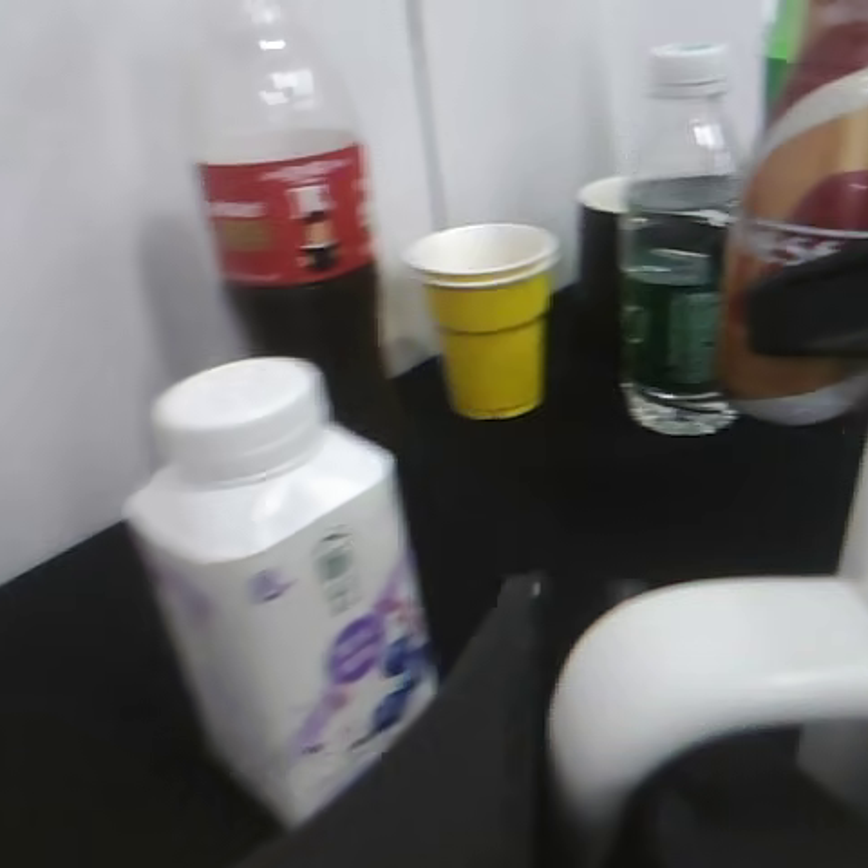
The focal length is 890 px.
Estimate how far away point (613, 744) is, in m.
0.070
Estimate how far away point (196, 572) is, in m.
0.224
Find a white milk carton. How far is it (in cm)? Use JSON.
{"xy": [284, 579], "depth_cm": 22.8}
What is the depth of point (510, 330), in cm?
43.9
